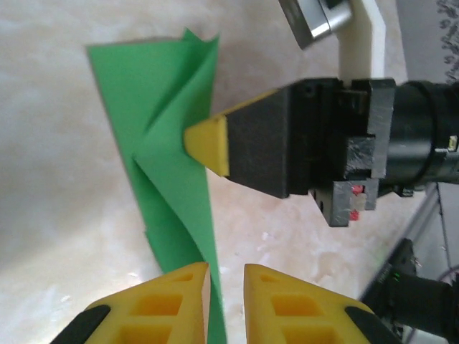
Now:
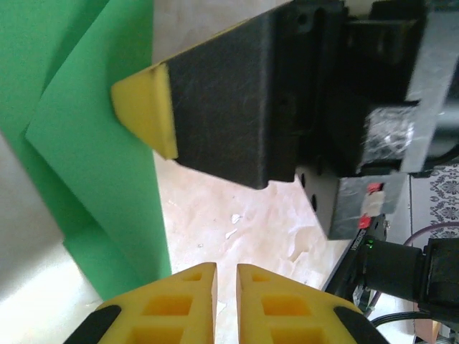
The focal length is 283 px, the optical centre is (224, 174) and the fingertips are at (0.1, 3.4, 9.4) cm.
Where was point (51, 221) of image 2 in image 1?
[140, 216]
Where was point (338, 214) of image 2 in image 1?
[335, 206]
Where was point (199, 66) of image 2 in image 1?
[245, 117]
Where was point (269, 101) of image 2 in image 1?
[289, 138]
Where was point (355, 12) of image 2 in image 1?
[345, 84]
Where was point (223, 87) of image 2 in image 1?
[260, 130]
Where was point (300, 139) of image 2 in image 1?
[311, 164]
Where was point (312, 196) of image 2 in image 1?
[320, 202]
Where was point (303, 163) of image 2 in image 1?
[315, 185]
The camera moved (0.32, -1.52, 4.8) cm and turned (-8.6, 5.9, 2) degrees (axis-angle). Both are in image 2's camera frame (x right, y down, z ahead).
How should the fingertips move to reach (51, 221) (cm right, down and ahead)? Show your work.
Same point in image 1: (140, 216)
Lens distortion: small
Corrected for the turn = (140, 216) rotated by (8.6, -5.9, -2) degrees = (109, 177)
Disparity in x = 109 - 51 = 58 px
Pixels from centre = 109 - 224 = -115 px
Depth = (focal length * move right - pixels from centre * move ahead) / disparity = (283 * 0.32 - (-115) * 4.8) / 58 = (90.56 - (-552)) / 58 = 642.56 / 58 = 11.1 cm
Right of the camera = (x - centre x) * depth / focal length = (51 - 224) * 11.1 / 283 = -6.8 cm
Down from the camera = (y - centre y) * depth / focal length = (221 - 174) * 11.1 / 283 = 1.8 cm
From the fingertips = (right, down, depth) - fingertips = (-6.8, 1.8, 11.1) - (0.1, 3.4, 9.4) = (-6.9, -1.6, 1.7) cm
Would closing now pinch that exact spot? no
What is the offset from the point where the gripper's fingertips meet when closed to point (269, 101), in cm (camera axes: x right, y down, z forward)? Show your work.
Same point in image 1: (289, 138)
Lens distortion: small, but the parallax is too slight for a reliable depth
Depth by eye ≈ 9.2 cm
Right of the camera = (x - centre x) * depth / focal length = (269 - 224) * 9.2 / 283 = 1.5 cm
Down from the camera = (y - centre y) * depth / focal length = (101 - 174) * 9.2 / 283 = -2.4 cm
From the fingertips = (right, down, depth) - fingertips = (1.5, -2.4, 9.2) - (0.1, 3.4, 9.4) = (1.4, -5.8, -0.2) cm
Would closing now pinch that exact spot? no
